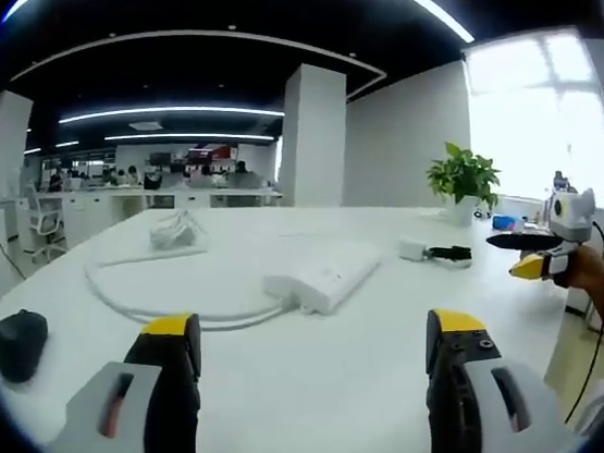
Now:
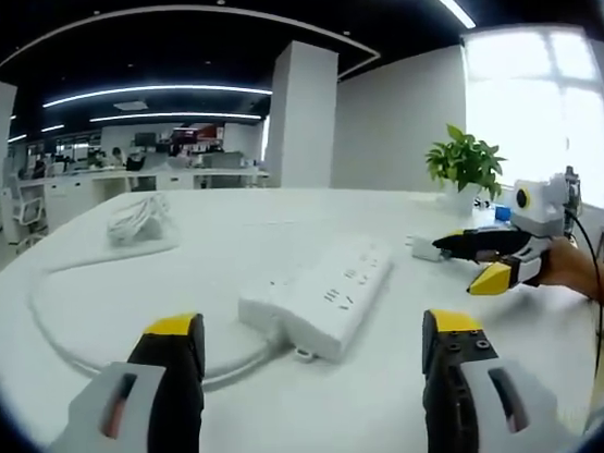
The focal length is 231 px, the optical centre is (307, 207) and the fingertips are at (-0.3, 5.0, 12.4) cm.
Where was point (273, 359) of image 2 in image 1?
[285, 313]
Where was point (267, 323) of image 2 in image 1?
[282, 290]
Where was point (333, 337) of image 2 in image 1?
[326, 294]
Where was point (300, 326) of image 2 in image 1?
[304, 289]
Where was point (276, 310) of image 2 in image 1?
[289, 280]
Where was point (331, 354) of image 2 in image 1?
[324, 308]
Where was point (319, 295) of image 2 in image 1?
[318, 272]
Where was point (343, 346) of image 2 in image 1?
[333, 303]
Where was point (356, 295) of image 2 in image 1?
[345, 274]
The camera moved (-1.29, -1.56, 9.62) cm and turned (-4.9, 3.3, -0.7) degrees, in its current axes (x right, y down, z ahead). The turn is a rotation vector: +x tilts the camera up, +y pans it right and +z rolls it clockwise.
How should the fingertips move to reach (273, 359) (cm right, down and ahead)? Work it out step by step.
Same point in image 1: (285, 313)
Lens distortion: too large to triangulate
Depth: about 13.6 cm
Right of the camera: about -2.4 cm
Down from the camera: about 10.7 cm
From the fingertips = (right, down, depth) - fingertips = (-2.4, 10.7, 13.6) - (-0.3, 5.0, 12.4) = (-2.1, 5.7, 1.2) cm
Would closing now pinch that exact spot? no
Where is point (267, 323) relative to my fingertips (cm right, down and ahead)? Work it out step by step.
Same point in image 1: (282, 290)
Lens distortion: too large to triangulate
Depth: about 16.0 cm
Right of the camera: about -3.1 cm
Down from the camera: about 8.9 cm
From the fingertips = (right, down, depth) - fingertips = (-3.1, 8.9, 16.0) - (-0.3, 5.0, 12.4) = (-2.8, 3.9, 3.6) cm
Would closing now pinch that exact spot? no
